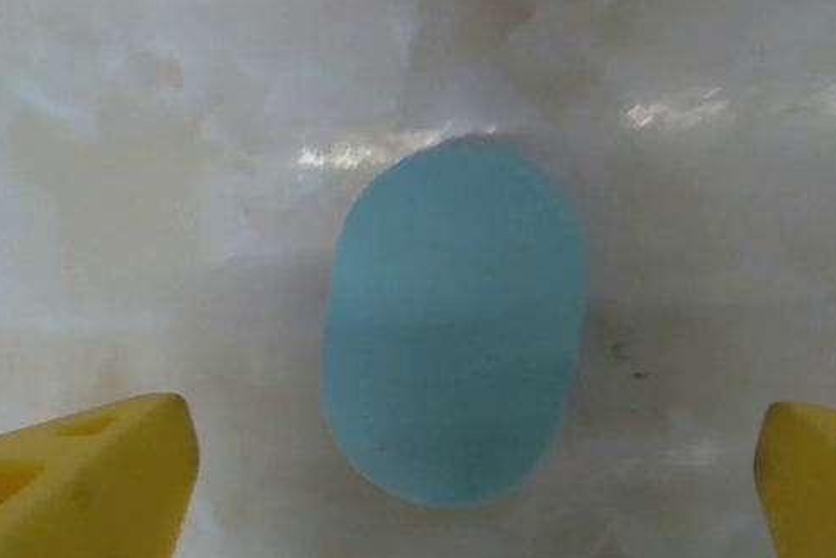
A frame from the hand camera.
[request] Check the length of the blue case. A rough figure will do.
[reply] About 6 centimeters
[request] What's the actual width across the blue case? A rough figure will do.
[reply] About 4 centimeters
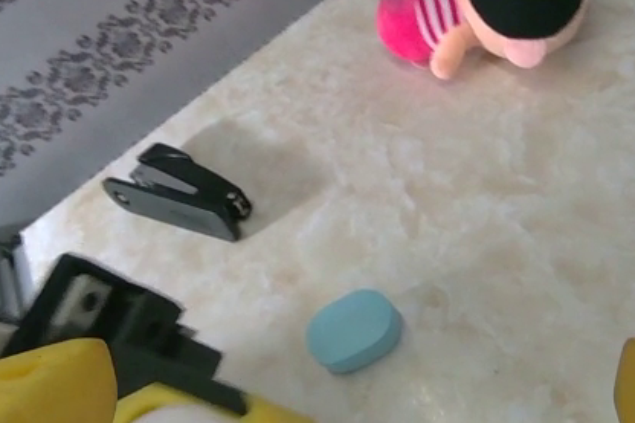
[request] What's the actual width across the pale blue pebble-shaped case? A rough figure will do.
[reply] About 6 centimeters
